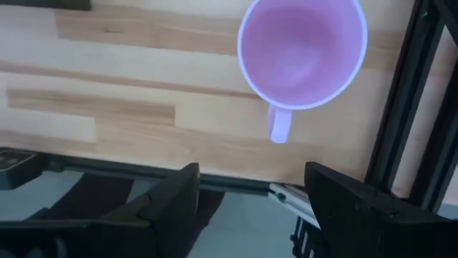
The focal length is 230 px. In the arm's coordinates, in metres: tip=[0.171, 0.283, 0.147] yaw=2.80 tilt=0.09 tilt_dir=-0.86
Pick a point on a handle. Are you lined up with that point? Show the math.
Handle: at (280, 115)
Spot straight below the gripper: (250, 102)
Offset right in the image ≈ 0.024 m
Offset up in the image ≈ 0.005 m, after correcting for the viewing angle (in raw pixels, the point is below the landing spot)
Image right, in the arm's axes = (cos(yaw), sin(yaw)) = (cos(2.80), sin(2.80)) = (-0.942, 0.335)
Image up, in the arm's axes = (-sin(yaw), cos(yaw)) = (-0.335, -0.942)
Move = offset right × image right + offset up × image up = 0.024 × (-0.942, 0.335) + 0.005 × (-0.335, -0.942) = (-0.024, 0.003) m
Target = tip + move = (0.171, 0.283) + (-0.024, 0.003) = (0.147, 0.286) m
Distance to move = √((-0.024)² + 0.003²) = 0.024 m
Lined up (within 0.02 m)? 0.024 ≥ 0.02, so no
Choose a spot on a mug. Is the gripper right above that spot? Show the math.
Mug: at (303, 39)
Spot straight below the gripper: (250, 102)
Offset right in the image ≈ 0.051 m
Offset up in the image ≈ 0.067 m
Image right, in the arm's axes = (cos(yaw), sin(yaw)) = (cos(2.80), sin(2.80)) = (-0.942, 0.335)
Image up, in the arm's axes = (-sin(yaw), cos(yaw)) = (-0.335, -0.942)
Move = offset right × image right + offset up × image up = 0.051 × (-0.942, 0.335) + 0.067 × (-0.335, -0.942) = (-0.070, -0.046) m
Target = tip + move = (0.171, 0.283) + (-0.070, -0.046) = (0.101, 0.237) m
Distance to move = √((-0.070)² + (-0.046)²) = 0.084 m
Lined up (within 0.02 m)? 0.084 ≥ 0.02, so no
